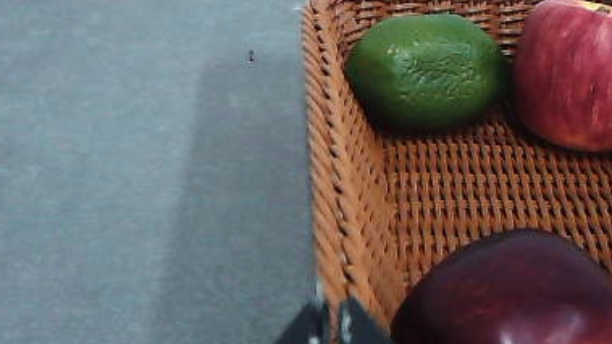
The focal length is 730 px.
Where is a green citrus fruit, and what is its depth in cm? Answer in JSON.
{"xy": [423, 73], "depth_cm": 34.5}
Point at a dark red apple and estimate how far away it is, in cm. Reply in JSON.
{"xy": [517, 328], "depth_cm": 19.2}
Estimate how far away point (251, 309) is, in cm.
28.7
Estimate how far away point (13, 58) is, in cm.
45.8
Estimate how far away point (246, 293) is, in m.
0.29
